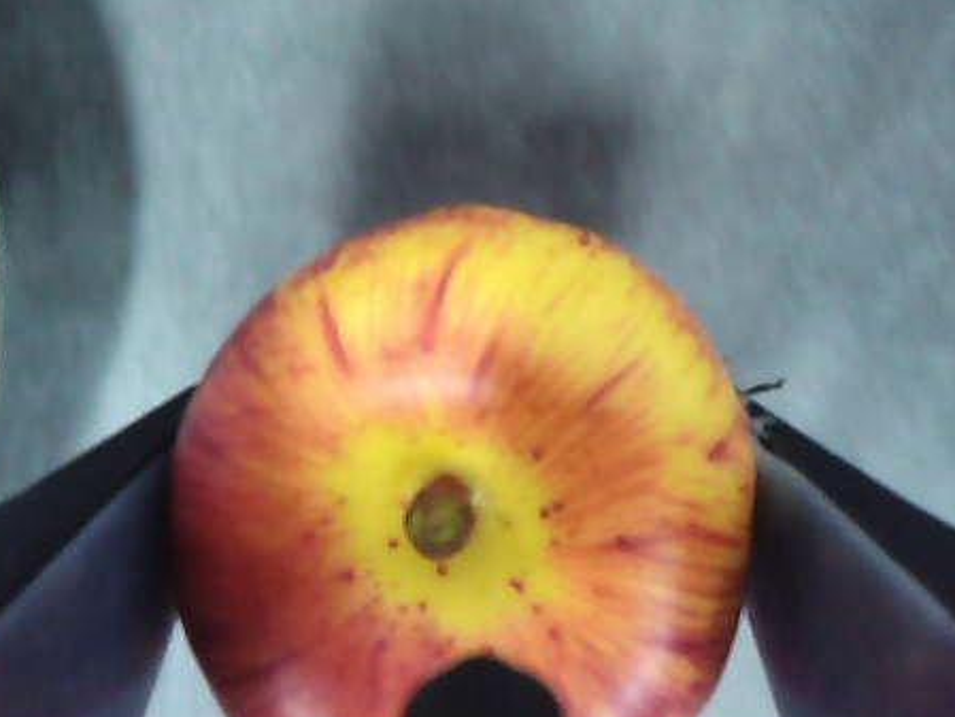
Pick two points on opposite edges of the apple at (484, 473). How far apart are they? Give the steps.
True size ≈ 6.2 cm
Endpoints: (173, 473), (754, 473)
Size in the image = 754 - 173 = 581 px
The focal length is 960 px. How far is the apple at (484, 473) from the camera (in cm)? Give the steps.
Distance = focal length · true size / size in the image = 960 · 6.2 / 581 = 10.2 cm
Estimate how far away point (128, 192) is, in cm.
16.4
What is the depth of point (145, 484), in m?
0.103
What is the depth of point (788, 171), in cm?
15.8
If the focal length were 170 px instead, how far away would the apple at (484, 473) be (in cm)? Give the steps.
Distance = focal length · true size / size in the image = 170 · 6.2 / 581 = 1.8 cm
